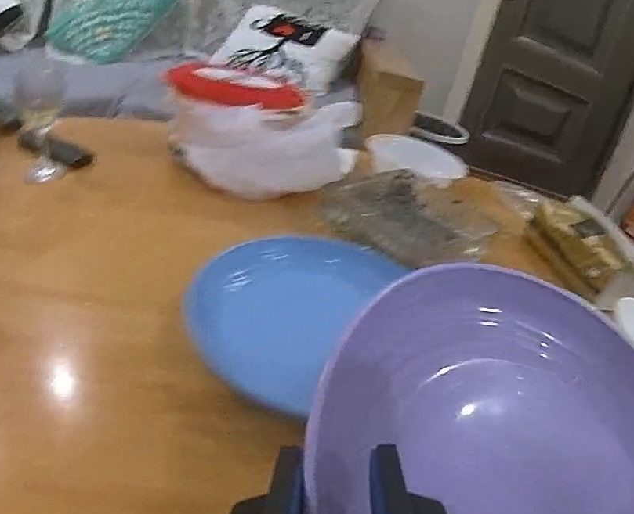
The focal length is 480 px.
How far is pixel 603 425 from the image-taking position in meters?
0.178

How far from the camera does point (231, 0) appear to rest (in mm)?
1512

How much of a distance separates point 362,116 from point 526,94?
4.158 ft

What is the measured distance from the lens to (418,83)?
43.68 inches

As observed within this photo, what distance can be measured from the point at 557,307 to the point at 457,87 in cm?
184.2

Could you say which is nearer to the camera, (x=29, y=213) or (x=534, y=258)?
(x=29, y=213)

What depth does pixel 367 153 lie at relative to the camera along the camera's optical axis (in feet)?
2.369

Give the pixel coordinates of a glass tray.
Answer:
(414, 213)

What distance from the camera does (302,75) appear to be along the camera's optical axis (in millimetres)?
1415

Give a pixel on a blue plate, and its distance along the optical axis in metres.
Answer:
(280, 314), 0.371 metres

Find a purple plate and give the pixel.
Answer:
(516, 432)

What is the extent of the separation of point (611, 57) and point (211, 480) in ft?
8.145

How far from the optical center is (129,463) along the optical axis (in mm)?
246

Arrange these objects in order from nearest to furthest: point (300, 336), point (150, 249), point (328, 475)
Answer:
point (328, 475)
point (300, 336)
point (150, 249)

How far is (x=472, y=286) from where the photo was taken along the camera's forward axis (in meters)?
0.185

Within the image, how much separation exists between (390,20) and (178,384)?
5.708 feet

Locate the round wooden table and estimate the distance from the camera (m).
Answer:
(69, 432), 0.252 m

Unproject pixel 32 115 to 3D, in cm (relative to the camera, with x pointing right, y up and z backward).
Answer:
(-31.7, 17.1, -45.6)

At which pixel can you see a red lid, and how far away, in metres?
[236, 87], 0.495 metres

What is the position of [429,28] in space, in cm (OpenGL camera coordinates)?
(42.1, 90.9, -169.3)

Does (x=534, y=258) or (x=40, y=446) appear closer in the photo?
(x=40, y=446)

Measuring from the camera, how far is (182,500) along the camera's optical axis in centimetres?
23.4
